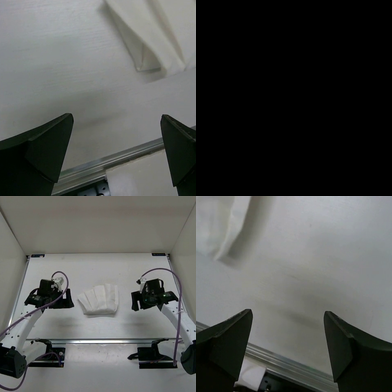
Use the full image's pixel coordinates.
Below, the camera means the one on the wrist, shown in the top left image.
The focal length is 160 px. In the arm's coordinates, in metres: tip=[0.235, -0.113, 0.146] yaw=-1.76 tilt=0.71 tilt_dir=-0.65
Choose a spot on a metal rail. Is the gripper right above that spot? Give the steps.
Metal rail: at (116, 157)
Going straight down, the gripper lands at: (90, 90)
Gap right in the image: about 0.046 m
Gap up in the image: about -0.146 m
Image right, in the arm's axes = (cos(yaw), sin(yaw)) = (cos(-1.76), sin(-1.76)) = (-0.188, -0.982)
Image up, in the arm's axes = (-sin(yaw), cos(yaw)) = (0.982, -0.188)
Move = gap right * image right + gap up * image up = 0.046 * (-0.188, -0.982) + (-0.146) * (0.982, -0.188) = (-0.152, -0.018) m
Goal = tip + move = (0.235, -0.113) + (-0.152, -0.018) = (0.083, -0.131) m
Length of the move = sqrt((-0.152)^2 + (-0.018)^2) = 0.153 m
Lined up (within 0.02 m)? 0.153 >= 0.02, so no
